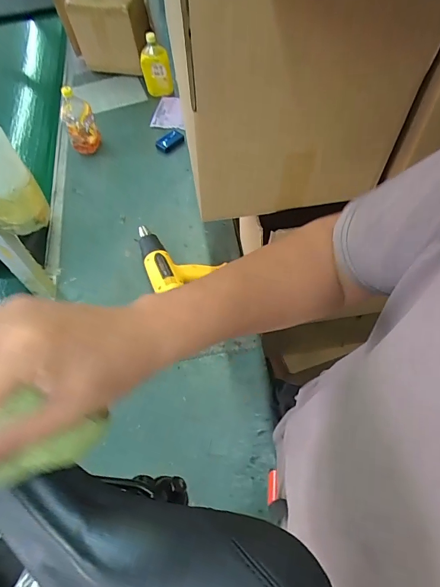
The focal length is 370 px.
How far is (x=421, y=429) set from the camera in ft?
0.696

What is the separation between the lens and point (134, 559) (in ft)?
0.684

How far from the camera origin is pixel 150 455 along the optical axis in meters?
0.761

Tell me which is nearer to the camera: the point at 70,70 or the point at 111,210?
the point at 111,210

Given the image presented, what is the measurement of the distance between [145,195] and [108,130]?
0.412 metres

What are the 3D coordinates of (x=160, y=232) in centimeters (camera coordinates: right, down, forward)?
(-17.4, -17.7, 108.8)

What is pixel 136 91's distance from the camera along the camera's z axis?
162.1 centimetres

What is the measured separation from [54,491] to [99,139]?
4.422ft

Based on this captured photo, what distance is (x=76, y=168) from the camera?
1.319m

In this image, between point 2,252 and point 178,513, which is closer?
point 178,513

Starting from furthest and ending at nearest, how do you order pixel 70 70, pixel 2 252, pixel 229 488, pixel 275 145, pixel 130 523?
1. pixel 70 70
2. pixel 2 252
3. pixel 229 488
4. pixel 275 145
5. pixel 130 523

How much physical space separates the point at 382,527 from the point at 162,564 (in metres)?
0.140

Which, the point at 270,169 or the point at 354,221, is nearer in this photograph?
the point at 354,221

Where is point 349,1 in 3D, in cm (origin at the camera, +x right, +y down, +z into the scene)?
(12.4, -27.9, 35.7)

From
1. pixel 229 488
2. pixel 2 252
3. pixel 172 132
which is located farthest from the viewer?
pixel 172 132

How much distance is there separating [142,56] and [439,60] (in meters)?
1.349

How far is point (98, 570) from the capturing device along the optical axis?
206mm

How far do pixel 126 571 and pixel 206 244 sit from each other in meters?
0.890

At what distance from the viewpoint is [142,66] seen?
1516mm

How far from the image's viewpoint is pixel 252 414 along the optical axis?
81.6 cm

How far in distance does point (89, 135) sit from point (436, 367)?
1381mm

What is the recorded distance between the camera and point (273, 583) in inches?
7.26

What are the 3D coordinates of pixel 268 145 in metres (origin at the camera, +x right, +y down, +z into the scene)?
(0.071, -0.215, 0.544)
